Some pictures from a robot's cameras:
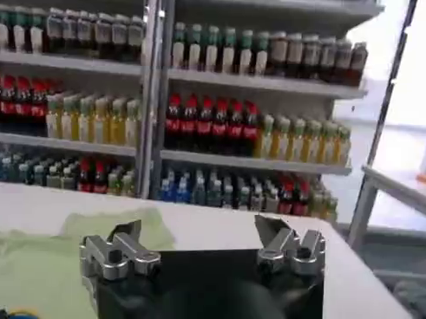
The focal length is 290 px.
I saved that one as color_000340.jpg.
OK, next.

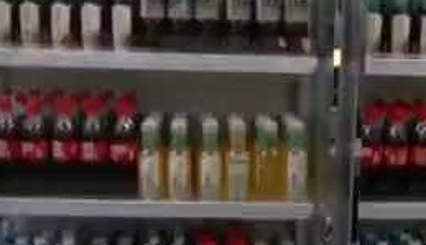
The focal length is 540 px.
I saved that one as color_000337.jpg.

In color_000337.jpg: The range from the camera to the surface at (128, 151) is fifty-three inches.
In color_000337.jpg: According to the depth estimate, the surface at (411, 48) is fifty-five inches from the camera.
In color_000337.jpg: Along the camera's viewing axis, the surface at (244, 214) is fifty-three inches out.
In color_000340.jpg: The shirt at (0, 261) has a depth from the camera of fourteen inches.
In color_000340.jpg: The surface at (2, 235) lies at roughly sixteen inches from the camera.
